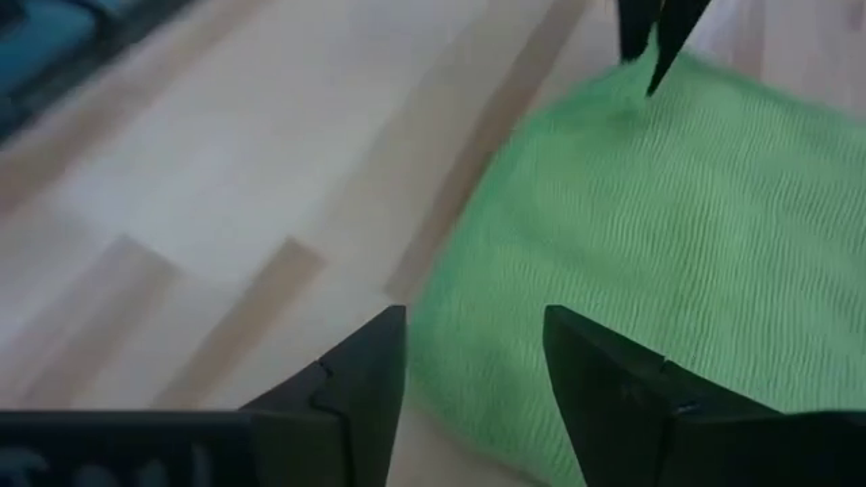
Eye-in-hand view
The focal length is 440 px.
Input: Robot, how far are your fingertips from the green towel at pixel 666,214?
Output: 4 inches from the fingertips.
